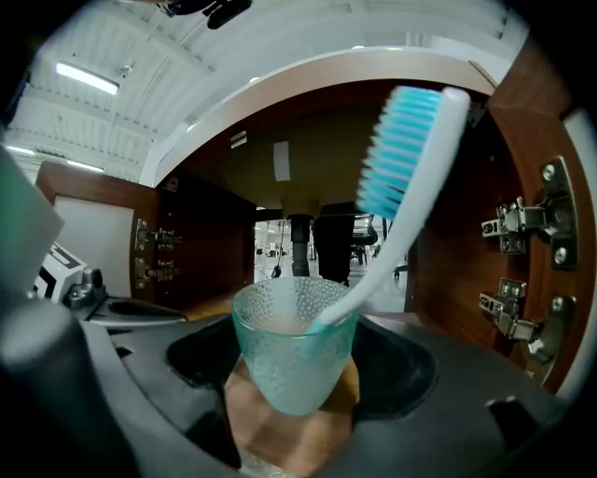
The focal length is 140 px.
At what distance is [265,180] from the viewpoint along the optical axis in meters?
0.235

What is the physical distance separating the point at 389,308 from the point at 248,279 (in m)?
0.668

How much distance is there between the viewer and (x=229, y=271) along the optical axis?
451mm

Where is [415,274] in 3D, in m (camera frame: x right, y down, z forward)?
(0.308, 0.077, 0.303)

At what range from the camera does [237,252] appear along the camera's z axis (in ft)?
1.612

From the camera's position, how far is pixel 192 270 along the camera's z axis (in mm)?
327

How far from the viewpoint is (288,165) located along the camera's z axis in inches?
7.78

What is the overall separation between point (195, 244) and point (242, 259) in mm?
199

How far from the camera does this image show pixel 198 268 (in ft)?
1.130

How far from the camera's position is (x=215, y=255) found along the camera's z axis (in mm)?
405

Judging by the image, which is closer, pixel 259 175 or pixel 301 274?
pixel 259 175

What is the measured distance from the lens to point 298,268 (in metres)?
0.279

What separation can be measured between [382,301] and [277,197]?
0.787m

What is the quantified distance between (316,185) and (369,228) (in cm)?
144.6

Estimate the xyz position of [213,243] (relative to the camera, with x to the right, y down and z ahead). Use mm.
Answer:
(-263, -5, 396)

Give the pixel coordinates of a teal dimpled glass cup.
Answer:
[290, 346]

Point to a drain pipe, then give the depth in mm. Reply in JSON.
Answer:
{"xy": [298, 245], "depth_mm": 276}

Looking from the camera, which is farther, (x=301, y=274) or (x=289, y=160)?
(x=301, y=274)
